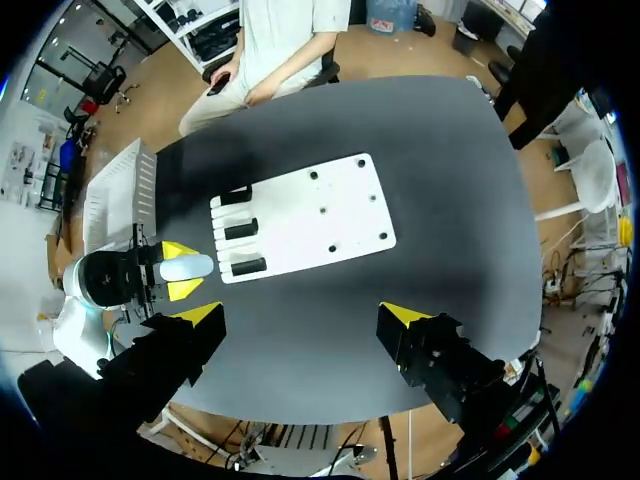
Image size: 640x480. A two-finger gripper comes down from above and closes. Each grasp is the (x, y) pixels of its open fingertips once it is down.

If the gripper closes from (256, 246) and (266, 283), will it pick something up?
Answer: Yes

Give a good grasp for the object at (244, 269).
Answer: [[251, 254], [256, 279]]

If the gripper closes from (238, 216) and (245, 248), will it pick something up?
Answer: Yes

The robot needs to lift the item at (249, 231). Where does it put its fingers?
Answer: [[244, 219], [248, 243]]

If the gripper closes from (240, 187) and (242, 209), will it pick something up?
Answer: Yes

